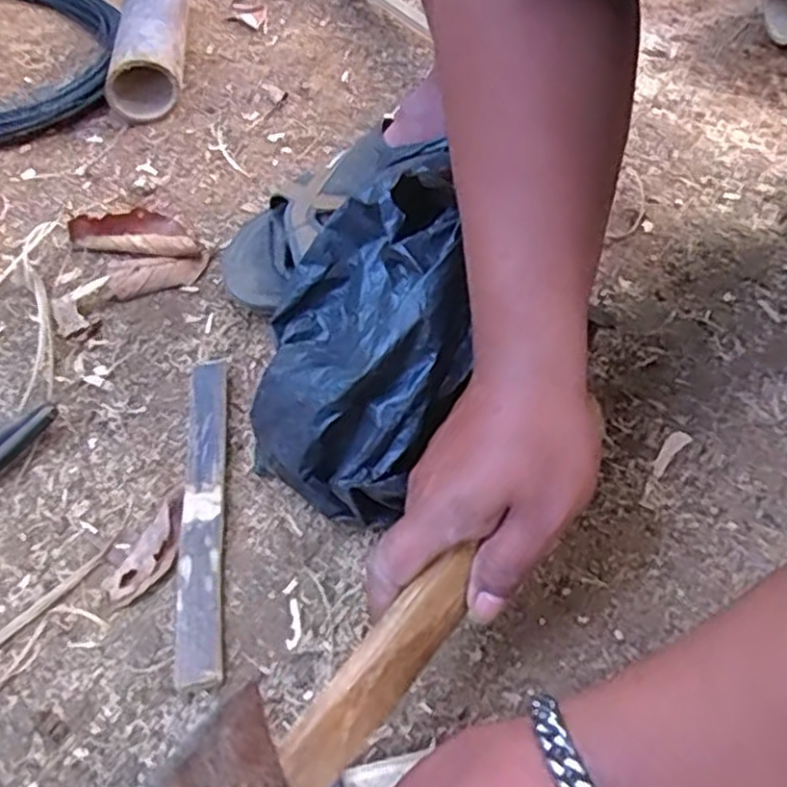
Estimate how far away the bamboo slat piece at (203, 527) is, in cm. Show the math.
Edges: (203, 364), (197, 691)
Physical span ≈ 20.1 cm
Span in pixels = sqrt((203 - 197)^2 + (691 - 364)^2) = 327 px
Focal length ≈ 770 px
Distance = focal length * physical span / span in pixels = 770 * 20.1 / 327 = 47.3 cm
